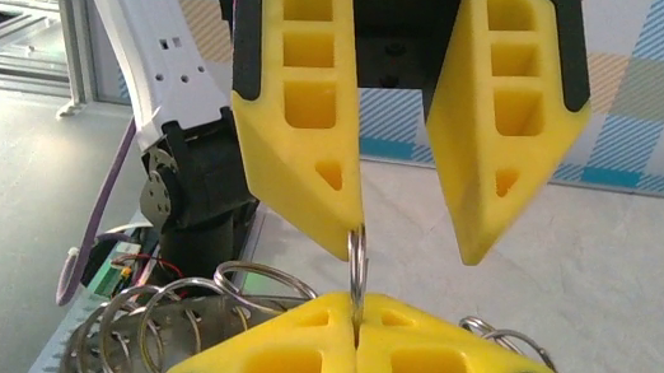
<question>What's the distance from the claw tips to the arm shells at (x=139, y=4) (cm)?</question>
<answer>Approximately 34.3 cm</answer>
